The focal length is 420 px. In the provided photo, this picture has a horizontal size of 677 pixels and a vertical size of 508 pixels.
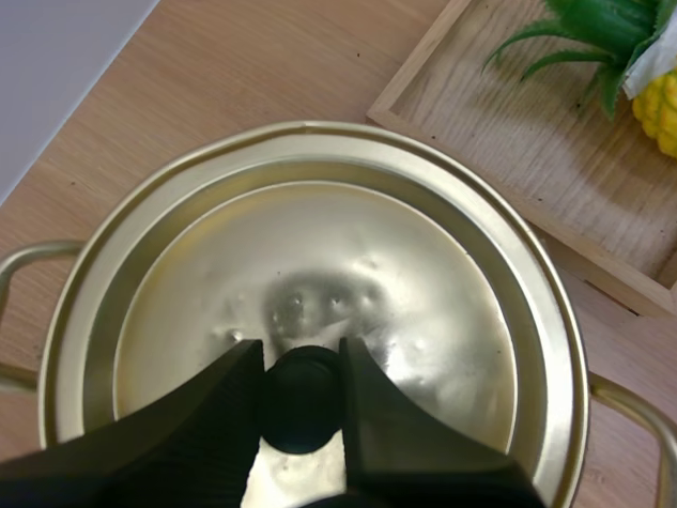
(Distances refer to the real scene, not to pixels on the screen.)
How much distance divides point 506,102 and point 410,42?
0.06 meters

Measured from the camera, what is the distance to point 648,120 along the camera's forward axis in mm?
167

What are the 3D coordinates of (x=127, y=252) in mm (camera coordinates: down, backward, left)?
(0, -139, 70)

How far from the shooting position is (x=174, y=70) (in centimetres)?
23.2

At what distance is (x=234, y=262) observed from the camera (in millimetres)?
143

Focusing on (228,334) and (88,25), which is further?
(88,25)

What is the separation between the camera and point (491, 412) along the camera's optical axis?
0.13 m

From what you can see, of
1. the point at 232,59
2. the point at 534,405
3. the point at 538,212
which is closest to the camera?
the point at 534,405

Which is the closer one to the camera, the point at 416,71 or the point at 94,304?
the point at 94,304

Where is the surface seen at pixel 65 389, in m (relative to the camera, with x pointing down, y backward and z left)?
(0.044, -0.134, 0.087)

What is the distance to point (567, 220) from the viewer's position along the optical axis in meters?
0.19

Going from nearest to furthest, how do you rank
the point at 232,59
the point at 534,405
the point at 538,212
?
1. the point at 534,405
2. the point at 538,212
3. the point at 232,59

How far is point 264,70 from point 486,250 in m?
0.16

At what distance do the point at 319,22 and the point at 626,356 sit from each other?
0.761 ft

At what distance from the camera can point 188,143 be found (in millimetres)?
226

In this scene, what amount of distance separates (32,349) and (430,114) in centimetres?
24.1

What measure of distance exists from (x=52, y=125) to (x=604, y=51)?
0.908 feet

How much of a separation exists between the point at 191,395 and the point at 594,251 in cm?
16.9

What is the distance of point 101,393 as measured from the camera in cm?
13.8

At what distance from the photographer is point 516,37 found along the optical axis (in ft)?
0.57

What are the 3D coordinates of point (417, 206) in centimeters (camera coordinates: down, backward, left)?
(-1.6, -13.9, -2.7)

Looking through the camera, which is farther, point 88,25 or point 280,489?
point 88,25

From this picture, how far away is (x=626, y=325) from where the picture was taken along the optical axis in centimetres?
19.4
